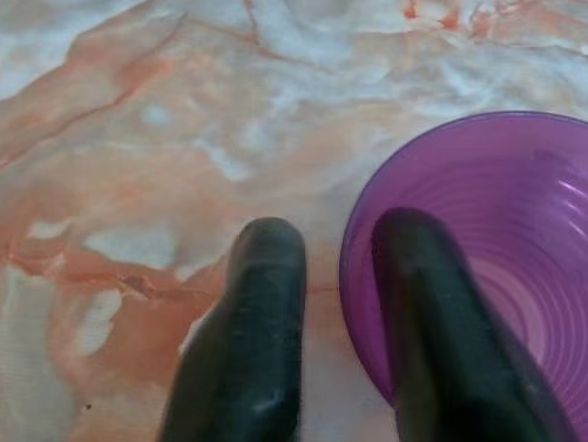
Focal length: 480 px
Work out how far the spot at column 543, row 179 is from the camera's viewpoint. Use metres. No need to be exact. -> Somewhere near 0.12 metres.
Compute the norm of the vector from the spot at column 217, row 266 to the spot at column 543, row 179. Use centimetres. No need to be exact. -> I'd say 12 centimetres.
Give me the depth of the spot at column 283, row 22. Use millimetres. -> 260 millimetres, roughly.
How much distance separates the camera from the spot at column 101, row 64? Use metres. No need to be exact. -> Looks like 0.24 metres.
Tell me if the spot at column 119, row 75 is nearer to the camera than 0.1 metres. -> No.
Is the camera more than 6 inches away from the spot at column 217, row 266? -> Yes.
